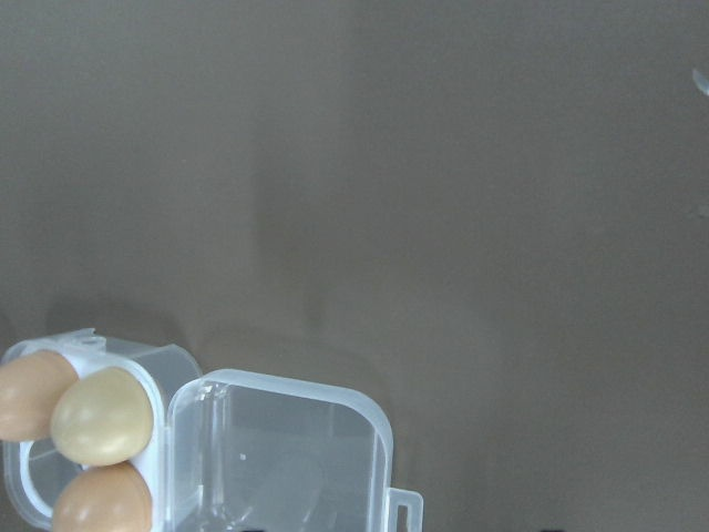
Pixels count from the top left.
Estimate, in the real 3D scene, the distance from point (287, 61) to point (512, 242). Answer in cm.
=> ~12.5 cm.
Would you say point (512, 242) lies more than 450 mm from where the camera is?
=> No.
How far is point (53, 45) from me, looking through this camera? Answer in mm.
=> ~272 mm.
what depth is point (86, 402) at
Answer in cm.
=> ~22.4 cm.
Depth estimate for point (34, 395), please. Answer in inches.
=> ~9.4 in.
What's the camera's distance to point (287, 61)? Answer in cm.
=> ~22.6 cm.
